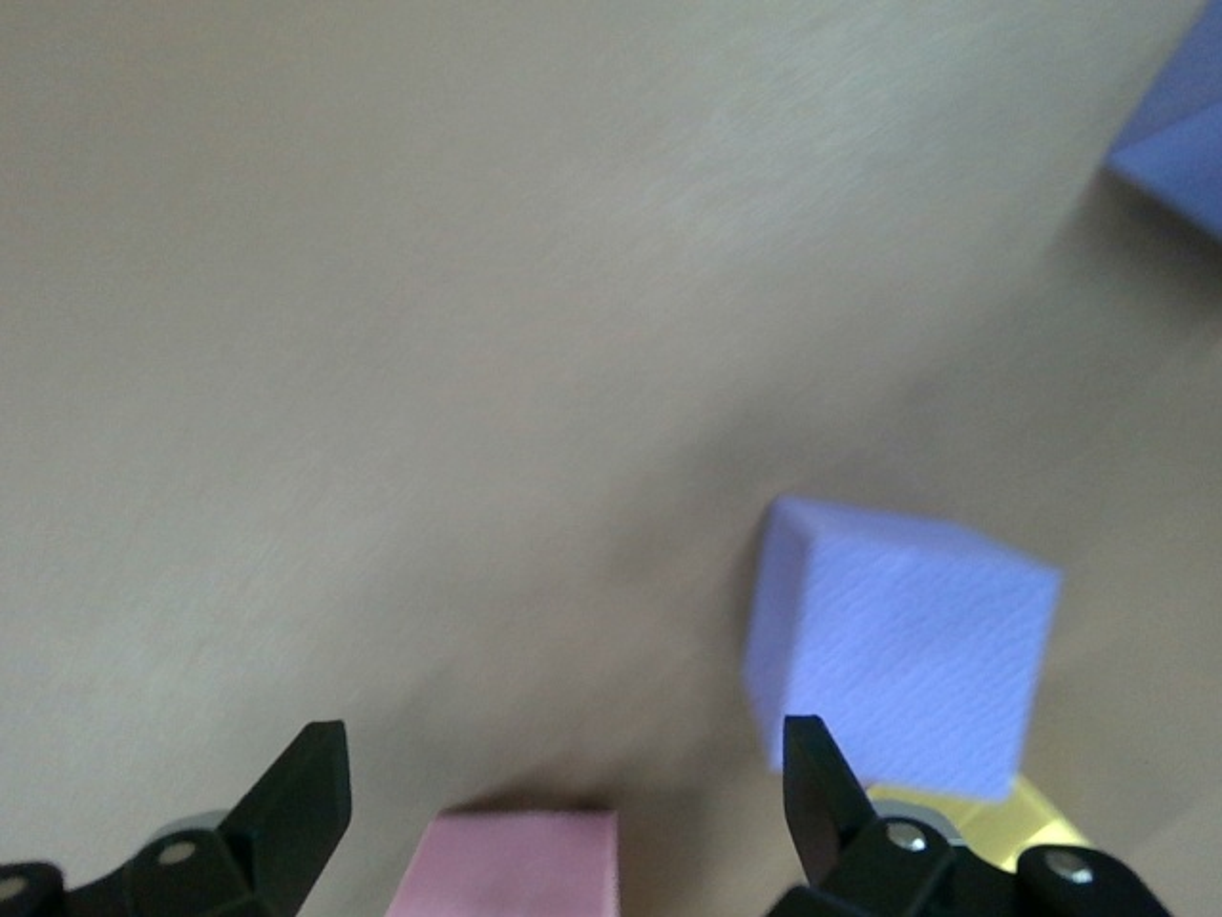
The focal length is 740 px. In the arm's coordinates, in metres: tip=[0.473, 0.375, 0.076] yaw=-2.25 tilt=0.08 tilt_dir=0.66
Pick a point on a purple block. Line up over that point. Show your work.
Purple block: at (898, 640)
Where the gripper would land: (598, 618)
Error right in the image ≈ 0.080 m
Error up in the image ≈ 0.013 m, after correcting for the viewing angle (in raw pixels, the point is below the landing spot)
Image right, in the arm's axes = (cos(yaw), sin(yaw)) = (cos(-2.25), sin(-2.25)) = (-0.628, -0.778)
Image up, in the arm's axes = (-sin(yaw), cos(yaw)) = (0.778, -0.628)
Move = error right × image right + error up × image up = 0.080 × (-0.628, -0.778) + 0.013 × (0.778, -0.628) = (-0.040, -0.070) m
New position = tip + move = (0.473, 0.375) + (-0.040, -0.070) = (0.433, 0.305) m
Distance to move = √((-0.040)² + (-0.070)²) = 0.081 m
Already lined up (within 0.02 m)? 0.081 ≥ 0.02, so no
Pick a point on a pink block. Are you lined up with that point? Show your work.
Pink block: at (506, 870)
Where the gripper would land: (598, 618)
Error right in the image ≈ -0.026 m
Error up in the image ≈ -0.071 m
Image right, in the arm's axes = (cos(yaw), sin(yaw)) = (cos(-2.25), sin(-2.25)) = (-0.628, -0.778)
Image up, in the arm's axes = (-sin(yaw), cos(yaw)) = (0.778, -0.628)
Move = error right × image right + error up × image up = -0.026 × (-0.628, -0.778) + (-0.071) × (0.778, -0.628) = (-0.039, 0.065) m
New position = tip + move = (0.473, 0.375) + (-0.039, 0.065) = (0.434, 0.440) m
Distance to move = √((-0.039)² + 0.065²) = 0.076 m
Lined up (within 0.02 m)? 0.076 ≥ 0.02, so no
